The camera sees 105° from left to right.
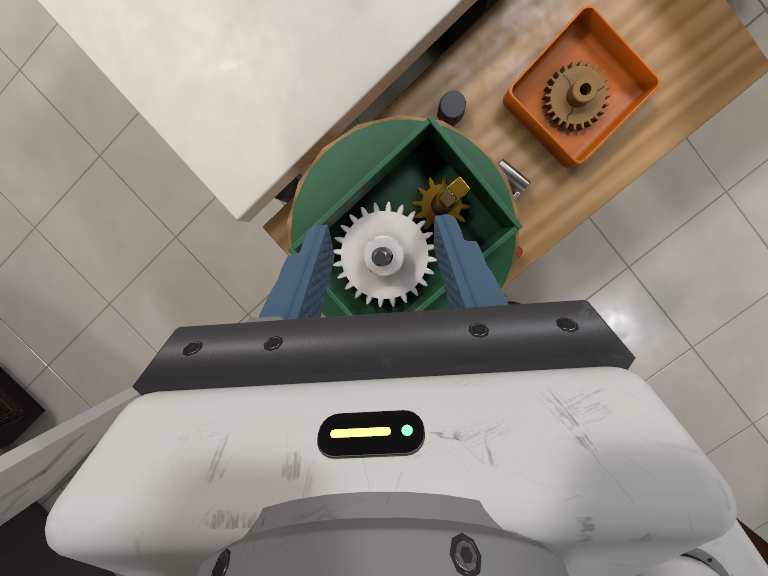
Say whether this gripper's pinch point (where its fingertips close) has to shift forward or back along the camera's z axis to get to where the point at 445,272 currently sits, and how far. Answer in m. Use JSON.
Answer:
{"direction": "back", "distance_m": 0.034}

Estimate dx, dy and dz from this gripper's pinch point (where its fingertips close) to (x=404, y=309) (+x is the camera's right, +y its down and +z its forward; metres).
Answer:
(0.017, 0.045, 0.073)

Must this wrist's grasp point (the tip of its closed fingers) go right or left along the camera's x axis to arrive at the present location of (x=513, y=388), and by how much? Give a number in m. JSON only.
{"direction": "right", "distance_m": 0.026}

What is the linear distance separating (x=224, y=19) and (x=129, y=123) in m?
1.194

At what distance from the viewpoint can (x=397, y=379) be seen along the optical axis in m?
0.063

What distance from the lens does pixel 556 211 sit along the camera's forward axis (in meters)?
0.389

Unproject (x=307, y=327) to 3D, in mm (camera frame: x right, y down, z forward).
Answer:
(-20, 10, 77)

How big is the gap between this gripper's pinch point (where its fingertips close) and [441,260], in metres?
0.040

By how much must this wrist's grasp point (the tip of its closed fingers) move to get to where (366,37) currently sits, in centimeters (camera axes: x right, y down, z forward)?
(-1.8, -23.8, 15.4)

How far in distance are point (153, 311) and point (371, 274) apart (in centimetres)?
139.2

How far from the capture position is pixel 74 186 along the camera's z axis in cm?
117.8

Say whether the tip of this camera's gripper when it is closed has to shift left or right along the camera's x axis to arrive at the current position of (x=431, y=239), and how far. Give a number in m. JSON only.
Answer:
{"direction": "right", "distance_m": 0.037}

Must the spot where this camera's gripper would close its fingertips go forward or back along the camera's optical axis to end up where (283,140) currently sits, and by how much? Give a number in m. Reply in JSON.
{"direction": "forward", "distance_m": 0.172}

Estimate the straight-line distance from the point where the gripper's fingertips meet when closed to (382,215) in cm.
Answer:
5.9

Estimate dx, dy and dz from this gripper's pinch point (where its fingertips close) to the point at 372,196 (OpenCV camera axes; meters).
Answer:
(-0.008, -0.041, 0.062)

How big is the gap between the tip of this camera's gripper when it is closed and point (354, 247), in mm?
61

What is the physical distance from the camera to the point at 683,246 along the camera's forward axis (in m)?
1.110

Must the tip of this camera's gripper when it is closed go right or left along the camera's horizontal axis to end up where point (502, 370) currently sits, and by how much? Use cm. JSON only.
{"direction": "right", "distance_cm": 2.6}

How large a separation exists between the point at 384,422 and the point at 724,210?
1.645 m

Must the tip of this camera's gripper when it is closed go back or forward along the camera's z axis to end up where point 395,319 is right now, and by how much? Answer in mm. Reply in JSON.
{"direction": "back", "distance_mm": 85}
